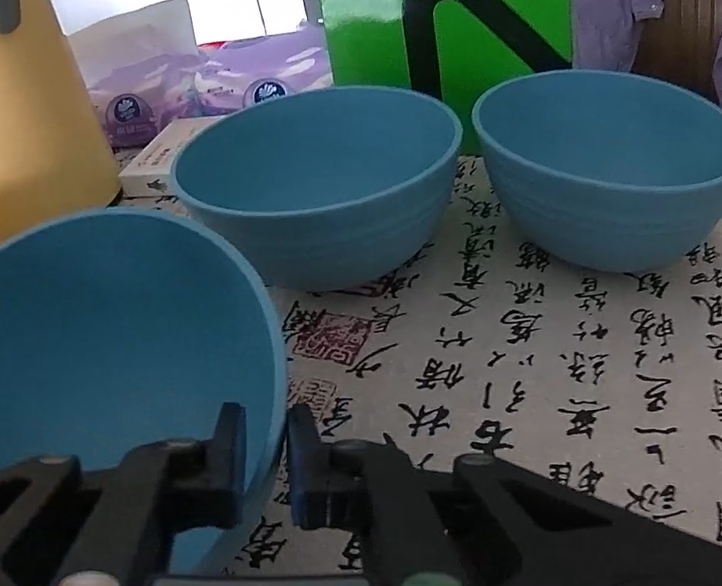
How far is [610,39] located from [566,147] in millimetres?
686

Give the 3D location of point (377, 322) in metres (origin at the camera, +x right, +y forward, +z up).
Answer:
(0.008, 0.282, -0.014)

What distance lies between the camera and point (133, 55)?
467 millimetres

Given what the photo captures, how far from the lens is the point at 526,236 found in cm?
29.1

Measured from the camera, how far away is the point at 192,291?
7.02 inches

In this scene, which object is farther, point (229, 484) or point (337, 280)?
point (337, 280)

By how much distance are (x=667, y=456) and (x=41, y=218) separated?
40.1cm

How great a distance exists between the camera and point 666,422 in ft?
0.702

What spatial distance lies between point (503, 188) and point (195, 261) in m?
0.162

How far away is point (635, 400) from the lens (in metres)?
0.225

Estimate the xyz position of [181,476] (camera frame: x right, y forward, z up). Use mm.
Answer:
(-29, 90, -31)

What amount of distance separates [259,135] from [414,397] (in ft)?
0.614

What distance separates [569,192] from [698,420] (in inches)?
4.37

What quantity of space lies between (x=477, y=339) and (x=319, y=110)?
0.171m

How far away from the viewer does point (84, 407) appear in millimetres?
188

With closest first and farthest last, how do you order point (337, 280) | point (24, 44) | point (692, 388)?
point (692, 388) → point (337, 280) → point (24, 44)

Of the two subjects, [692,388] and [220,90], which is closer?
[692,388]

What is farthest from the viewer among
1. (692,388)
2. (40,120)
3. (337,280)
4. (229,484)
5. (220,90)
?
(220,90)

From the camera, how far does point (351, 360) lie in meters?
0.265

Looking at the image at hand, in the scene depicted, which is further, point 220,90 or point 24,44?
point 220,90

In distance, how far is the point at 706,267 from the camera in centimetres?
28.0

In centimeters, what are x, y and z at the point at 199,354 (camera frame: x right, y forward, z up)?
(-5.2, 18.4, -2.0)

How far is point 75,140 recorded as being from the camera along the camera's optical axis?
0.370 m
